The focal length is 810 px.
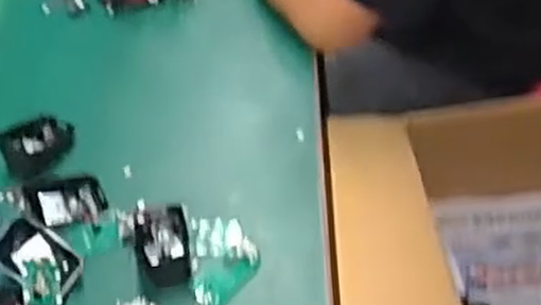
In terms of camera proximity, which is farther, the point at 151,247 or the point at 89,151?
the point at 89,151

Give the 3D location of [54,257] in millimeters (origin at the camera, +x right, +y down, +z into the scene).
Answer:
(-176, 85, 651)

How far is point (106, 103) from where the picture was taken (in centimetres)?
80.9

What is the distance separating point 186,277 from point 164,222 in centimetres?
5.4

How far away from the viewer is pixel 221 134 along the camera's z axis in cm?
77.2

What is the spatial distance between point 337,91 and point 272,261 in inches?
15.81

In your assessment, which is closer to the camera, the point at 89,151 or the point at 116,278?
the point at 116,278

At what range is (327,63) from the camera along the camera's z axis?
1015mm

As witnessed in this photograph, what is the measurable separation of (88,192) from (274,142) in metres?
0.176

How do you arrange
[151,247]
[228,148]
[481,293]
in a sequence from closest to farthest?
[151,247] → [228,148] → [481,293]

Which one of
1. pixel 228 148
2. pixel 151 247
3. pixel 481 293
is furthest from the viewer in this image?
pixel 481 293

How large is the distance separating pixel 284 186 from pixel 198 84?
0.558ft

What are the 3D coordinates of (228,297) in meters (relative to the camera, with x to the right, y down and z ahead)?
(-0.034, 0.116, 0.643)

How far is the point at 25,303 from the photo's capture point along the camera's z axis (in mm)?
619

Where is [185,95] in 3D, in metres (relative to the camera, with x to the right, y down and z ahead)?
(-0.086, -0.057, 0.814)

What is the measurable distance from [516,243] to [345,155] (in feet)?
0.803

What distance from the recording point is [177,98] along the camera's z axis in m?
0.812

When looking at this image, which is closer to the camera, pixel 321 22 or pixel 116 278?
pixel 116 278

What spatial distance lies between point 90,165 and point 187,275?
16.5 centimetres

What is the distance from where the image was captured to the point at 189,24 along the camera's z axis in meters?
0.882

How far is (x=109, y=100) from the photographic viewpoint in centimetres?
81.2

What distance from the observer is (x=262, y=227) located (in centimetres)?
68.4

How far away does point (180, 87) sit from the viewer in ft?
2.697
